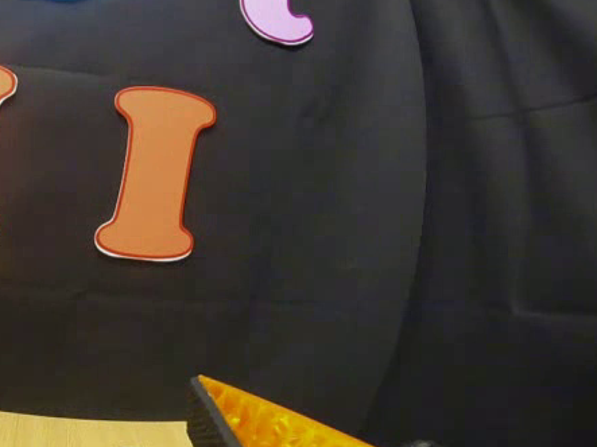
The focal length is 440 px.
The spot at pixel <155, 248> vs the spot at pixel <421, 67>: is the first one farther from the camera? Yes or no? no
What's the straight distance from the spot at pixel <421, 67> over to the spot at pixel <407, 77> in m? I'd say 0.062m.
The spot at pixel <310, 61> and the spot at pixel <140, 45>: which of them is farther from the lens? My answer is the spot at pixel <310, 61>.
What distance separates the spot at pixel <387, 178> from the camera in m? It's about 0.849m away.
